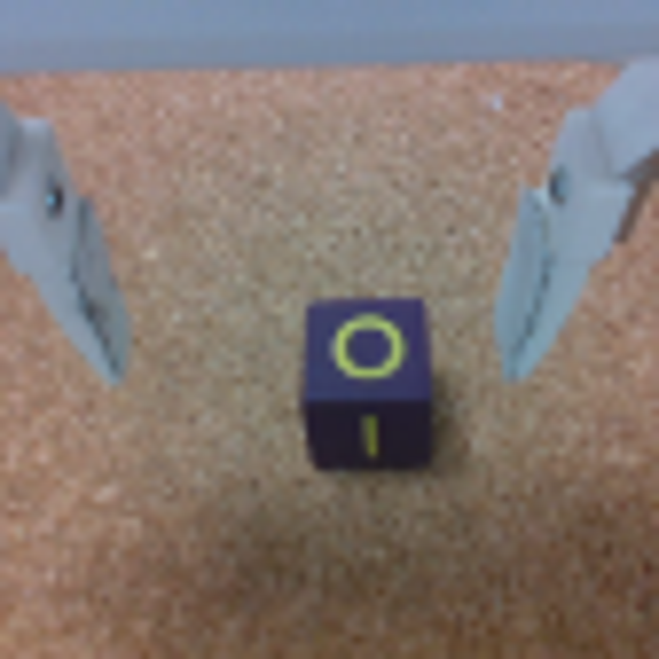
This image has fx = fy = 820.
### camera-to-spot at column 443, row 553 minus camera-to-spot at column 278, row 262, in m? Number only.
-0.072

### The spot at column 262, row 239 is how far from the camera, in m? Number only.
0.298

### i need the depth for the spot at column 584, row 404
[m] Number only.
0.245

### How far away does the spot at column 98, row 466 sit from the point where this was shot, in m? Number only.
0.242

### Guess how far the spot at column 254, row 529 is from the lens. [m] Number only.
0.226

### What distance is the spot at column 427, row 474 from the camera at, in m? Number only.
0.233

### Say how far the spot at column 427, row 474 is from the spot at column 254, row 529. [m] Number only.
0.050

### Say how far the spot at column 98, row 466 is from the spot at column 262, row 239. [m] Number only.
0.102

